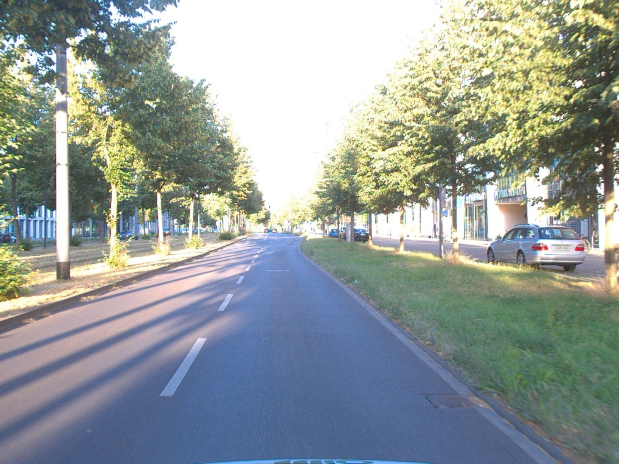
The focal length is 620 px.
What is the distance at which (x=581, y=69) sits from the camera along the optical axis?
12.2m

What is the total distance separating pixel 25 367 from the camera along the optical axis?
7054 millimetres

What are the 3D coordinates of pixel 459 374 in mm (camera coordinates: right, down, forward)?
(1690, 1533, 7127)

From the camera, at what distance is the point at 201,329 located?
994cm

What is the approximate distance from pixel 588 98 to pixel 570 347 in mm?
5291

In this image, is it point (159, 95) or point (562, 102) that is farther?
point (159, 95)

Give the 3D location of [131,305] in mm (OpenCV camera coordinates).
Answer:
(-3805, 1500, 13264)

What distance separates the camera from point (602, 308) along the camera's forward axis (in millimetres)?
9256

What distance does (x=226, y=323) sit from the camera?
10636 mm

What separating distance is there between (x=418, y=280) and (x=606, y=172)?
241 inches

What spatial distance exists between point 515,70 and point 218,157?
98.2 feet

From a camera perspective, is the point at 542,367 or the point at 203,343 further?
the point at 203,343

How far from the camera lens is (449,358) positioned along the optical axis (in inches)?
305

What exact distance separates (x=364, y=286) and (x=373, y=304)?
9.09ft

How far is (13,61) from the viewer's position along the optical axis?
11.9 m

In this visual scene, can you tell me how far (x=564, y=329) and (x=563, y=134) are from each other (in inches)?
172

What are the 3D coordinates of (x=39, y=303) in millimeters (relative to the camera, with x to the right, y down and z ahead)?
(-5048, 1270, 11533)

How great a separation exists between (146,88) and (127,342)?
1465 centimetres

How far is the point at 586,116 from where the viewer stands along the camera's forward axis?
37.0 ft

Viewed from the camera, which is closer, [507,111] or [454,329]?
[454,329]

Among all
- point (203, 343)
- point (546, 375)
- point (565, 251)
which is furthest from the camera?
point (565, 251)

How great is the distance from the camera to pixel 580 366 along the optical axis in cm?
646

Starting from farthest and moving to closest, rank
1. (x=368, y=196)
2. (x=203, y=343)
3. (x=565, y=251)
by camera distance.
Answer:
(x=368, y=196)
(x=565, y=251)
(x=203, y=343)
